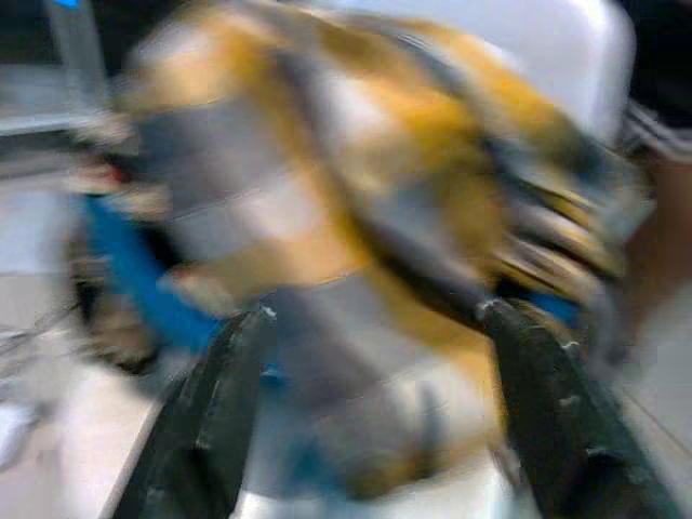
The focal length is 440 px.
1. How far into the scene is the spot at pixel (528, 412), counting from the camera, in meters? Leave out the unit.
0.084
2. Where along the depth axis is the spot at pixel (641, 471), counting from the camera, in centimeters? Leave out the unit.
6.4
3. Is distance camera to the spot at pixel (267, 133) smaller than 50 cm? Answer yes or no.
yes
